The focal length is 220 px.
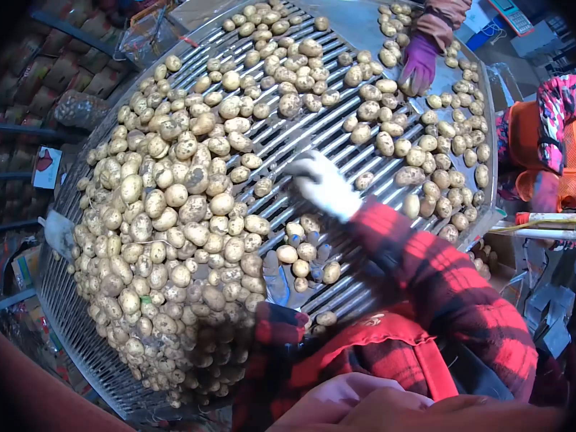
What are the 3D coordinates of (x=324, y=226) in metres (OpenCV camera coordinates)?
(0.085, 0.024, 0.509)

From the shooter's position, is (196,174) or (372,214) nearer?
(372,214)

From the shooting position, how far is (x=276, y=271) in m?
0.392

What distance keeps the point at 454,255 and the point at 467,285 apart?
9.1cm

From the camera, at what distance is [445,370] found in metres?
0.127

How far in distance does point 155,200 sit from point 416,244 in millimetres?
467

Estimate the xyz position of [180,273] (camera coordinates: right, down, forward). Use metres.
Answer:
(-0.219, 0.115, 0.402)

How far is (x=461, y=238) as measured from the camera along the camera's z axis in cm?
44.0

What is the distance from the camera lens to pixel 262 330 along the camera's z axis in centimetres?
38.0

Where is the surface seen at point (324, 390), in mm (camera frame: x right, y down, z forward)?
(28, 136, 131)

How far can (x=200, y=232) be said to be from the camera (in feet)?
1.334

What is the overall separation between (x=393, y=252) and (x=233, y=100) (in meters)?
0.452

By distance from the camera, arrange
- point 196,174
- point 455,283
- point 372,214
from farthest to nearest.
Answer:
point 196,174
point 372,214
point 455,283

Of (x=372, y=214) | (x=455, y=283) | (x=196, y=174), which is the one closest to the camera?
(x=455, y=283)

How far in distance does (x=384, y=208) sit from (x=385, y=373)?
0.272 meters

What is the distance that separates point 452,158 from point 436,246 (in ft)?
1.115

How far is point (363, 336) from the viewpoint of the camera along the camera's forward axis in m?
0.238

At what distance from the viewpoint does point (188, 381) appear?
1.432 feet

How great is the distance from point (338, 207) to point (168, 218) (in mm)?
329

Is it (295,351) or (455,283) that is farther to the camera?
(295,351)

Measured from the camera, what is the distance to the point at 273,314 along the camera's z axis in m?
0.390

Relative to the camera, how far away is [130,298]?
327 millimetres
